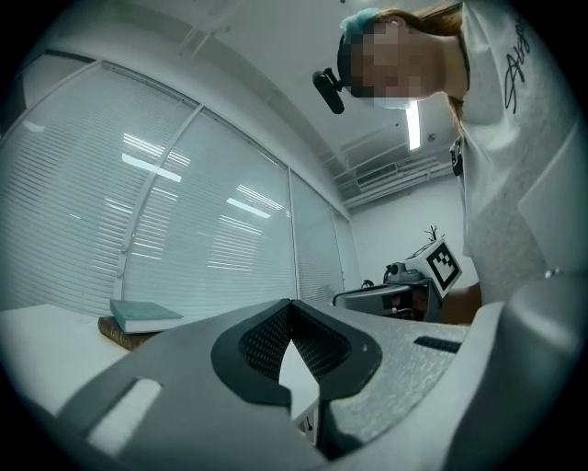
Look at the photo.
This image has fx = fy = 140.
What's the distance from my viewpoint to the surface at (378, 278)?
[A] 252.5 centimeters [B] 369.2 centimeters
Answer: A
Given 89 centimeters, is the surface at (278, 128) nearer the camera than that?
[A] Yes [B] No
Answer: B
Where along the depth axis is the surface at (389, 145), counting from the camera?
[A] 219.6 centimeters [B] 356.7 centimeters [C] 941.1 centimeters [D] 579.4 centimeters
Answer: A
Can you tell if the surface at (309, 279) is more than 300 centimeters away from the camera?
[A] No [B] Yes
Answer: A
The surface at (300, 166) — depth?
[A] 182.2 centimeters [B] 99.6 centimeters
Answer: A
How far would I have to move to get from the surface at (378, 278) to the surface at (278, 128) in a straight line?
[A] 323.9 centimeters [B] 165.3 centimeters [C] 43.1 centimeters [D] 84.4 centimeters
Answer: A
